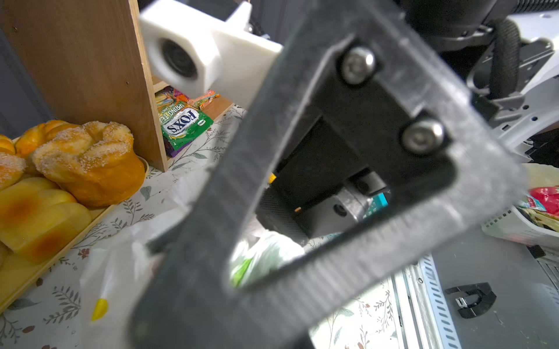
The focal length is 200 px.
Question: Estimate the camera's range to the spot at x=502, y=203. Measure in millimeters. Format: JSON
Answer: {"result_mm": 42}

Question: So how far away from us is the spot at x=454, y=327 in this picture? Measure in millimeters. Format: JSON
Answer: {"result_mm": 369}

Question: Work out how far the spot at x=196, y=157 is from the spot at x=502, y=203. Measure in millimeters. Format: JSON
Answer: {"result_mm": 477}

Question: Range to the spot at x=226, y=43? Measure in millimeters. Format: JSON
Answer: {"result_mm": 94}

